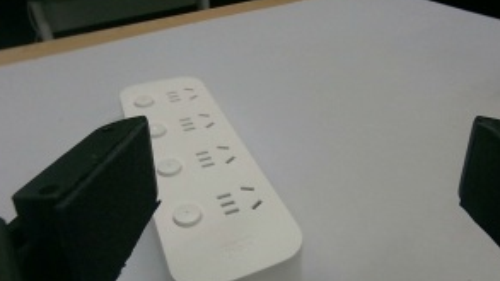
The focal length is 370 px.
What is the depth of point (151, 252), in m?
0.209
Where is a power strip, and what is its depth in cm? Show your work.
Position in the image: (205, 184)
Edge pixels: (155, 221), (274, 188)
Size in pixels = √((274 − 155)² + (221 − 188)²) = 123 px
True size ≈ 6.6 cm
Distance from the camera = focal length × true size / size in pixels = 370 × 6.6 / 123 = 19.9 cm
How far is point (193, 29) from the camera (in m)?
0.509
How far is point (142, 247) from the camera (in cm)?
21.2
